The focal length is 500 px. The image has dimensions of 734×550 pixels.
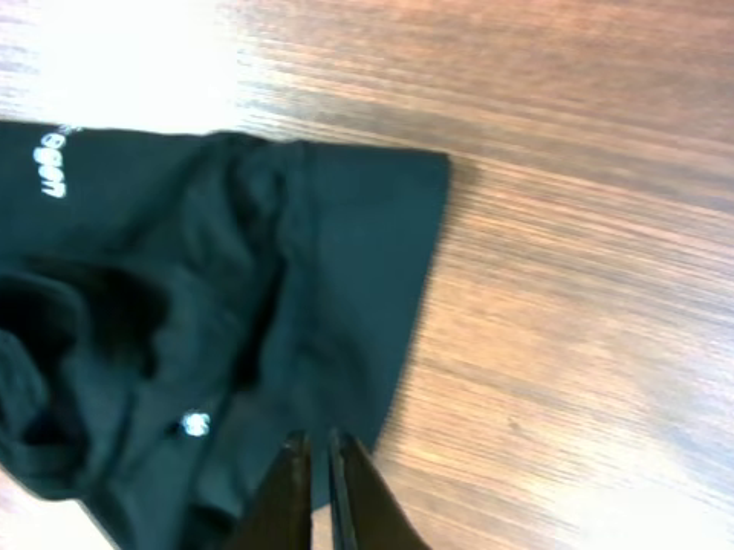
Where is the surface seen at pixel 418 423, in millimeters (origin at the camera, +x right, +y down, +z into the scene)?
(24, 72, 244)

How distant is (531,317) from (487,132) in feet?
0.27

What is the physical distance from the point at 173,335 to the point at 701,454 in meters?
0.25

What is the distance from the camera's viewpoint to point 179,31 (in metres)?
0.23

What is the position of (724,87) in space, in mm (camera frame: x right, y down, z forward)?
(138, -73, 201)

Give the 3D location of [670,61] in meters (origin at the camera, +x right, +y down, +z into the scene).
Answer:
(0.119, -0.084, 0.202)

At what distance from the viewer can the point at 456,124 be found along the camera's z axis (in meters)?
0.22

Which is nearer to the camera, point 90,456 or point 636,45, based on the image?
point 636,45

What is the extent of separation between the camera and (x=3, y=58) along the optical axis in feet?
0.81

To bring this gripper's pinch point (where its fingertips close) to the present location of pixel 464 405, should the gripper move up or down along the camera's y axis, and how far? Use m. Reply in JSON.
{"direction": "down", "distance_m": 0.027}

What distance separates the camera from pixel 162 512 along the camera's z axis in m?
0.26

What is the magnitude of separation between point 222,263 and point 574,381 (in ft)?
0.56

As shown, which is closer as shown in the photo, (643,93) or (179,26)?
(643,93)

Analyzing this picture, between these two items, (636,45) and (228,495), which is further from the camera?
(228,495)

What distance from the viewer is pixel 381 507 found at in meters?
0.06

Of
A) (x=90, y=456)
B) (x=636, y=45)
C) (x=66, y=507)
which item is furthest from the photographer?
(x=66, y=507)

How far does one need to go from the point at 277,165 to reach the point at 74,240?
0.12m

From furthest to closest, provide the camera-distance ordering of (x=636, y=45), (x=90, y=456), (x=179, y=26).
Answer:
(x=90, y=456), (x=179, y=26), (x=636, y=45)

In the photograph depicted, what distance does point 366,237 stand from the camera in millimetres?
227

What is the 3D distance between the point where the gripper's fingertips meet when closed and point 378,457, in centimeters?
16.6

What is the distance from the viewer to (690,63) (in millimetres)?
201

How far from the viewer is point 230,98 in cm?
23.3

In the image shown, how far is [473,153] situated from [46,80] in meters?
0.22

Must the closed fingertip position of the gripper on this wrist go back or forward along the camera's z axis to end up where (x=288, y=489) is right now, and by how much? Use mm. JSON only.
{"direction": "back", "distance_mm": 27}

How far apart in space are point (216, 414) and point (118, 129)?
15.5cm

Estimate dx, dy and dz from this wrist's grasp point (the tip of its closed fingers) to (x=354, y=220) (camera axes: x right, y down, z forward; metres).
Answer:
(0.001, -0.059, 0.131)

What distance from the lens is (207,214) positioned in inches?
9.26
